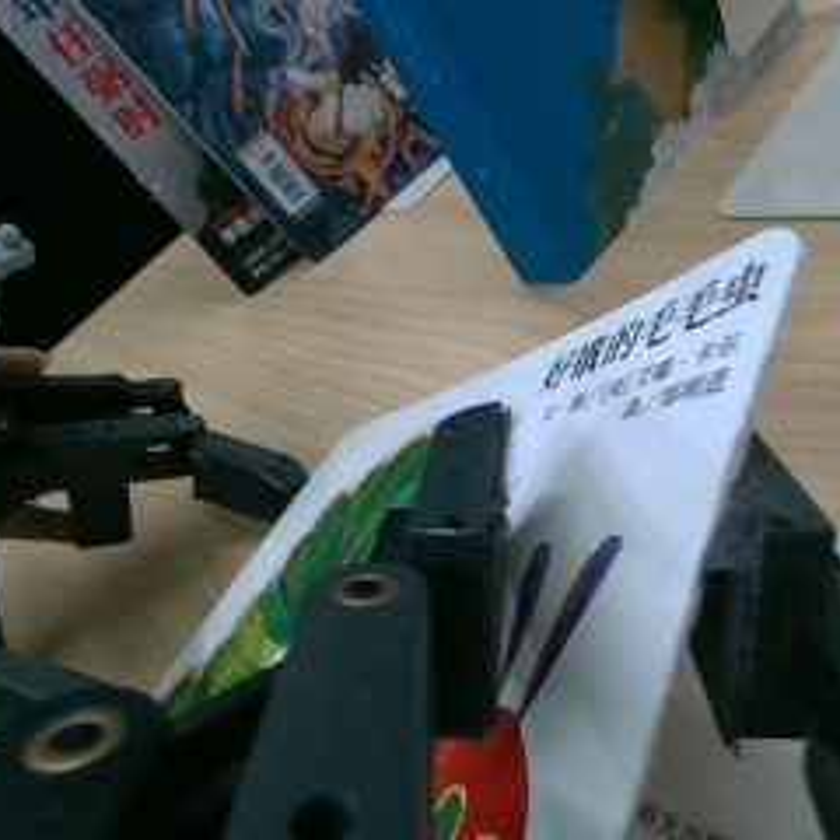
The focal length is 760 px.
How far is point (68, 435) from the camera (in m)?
0.229
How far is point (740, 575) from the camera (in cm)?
7.6
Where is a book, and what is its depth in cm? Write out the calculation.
Position in the image: (99, 78)
Endpoints: (117, 148), (164, 105)
Size in the image = √((164 - 117)² + (148 - 105)²) = 64 px
True size ≈ 3.1 cm
Depth = focal length · true size / size in the image = 760 · 3.1 / 64 = 36.8 cm
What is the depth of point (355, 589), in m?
0.072
